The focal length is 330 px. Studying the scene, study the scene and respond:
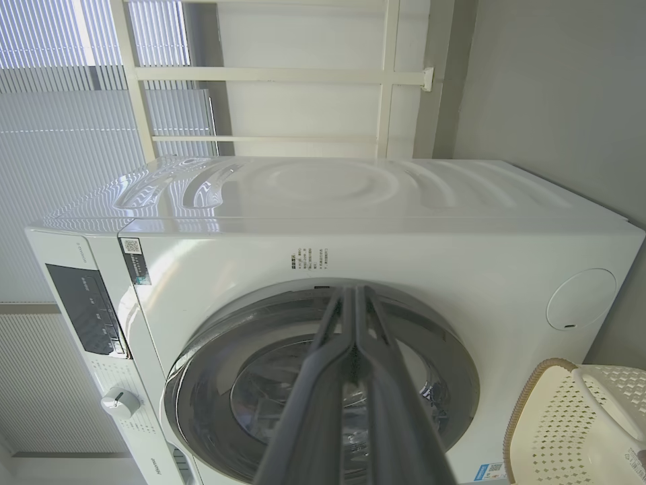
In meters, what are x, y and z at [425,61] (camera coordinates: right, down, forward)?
(0.329, -0.581, 1.038)

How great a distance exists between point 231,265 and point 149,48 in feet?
3.279

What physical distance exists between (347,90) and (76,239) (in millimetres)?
923

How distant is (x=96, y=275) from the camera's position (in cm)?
37.3

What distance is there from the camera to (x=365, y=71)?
1.025 m

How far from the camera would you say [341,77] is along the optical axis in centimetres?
103.1

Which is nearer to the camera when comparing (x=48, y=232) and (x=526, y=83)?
(x=48, y=232)

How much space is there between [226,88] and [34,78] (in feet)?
2.103

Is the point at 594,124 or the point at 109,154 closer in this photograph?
the point at 594,124

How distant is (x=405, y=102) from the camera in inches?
43.23

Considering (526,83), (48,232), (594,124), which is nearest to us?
(48,232)

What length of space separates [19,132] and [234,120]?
765 mm

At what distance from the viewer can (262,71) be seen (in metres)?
1.022

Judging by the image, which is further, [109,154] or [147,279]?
[109,154]

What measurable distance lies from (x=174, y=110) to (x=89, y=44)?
1.078 feet

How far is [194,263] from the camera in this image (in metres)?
0.361

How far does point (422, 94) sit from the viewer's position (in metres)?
1.063

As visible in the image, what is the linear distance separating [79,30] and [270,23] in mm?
606

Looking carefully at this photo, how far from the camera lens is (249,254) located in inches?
14.19

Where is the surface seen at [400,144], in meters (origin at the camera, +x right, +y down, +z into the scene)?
(0.272, -0.345, 1.156)

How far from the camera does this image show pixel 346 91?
3.493 feet

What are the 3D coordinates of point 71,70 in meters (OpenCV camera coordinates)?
(-0.815, -0.558, 1.086)

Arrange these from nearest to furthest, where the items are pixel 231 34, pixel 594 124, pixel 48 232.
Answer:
pixel 48 232 → pixel 594 124 → pixel 231 34
